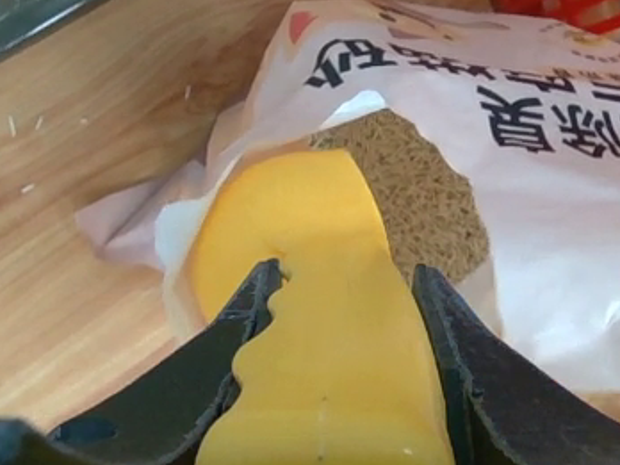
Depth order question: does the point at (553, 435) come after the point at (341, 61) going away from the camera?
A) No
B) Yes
A
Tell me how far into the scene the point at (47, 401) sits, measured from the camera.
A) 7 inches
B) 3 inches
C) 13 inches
C
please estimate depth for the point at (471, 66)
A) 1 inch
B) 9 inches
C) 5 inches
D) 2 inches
B
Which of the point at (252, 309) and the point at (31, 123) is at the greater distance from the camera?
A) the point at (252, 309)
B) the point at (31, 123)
B
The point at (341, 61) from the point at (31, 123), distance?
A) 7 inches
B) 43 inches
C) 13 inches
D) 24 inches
A
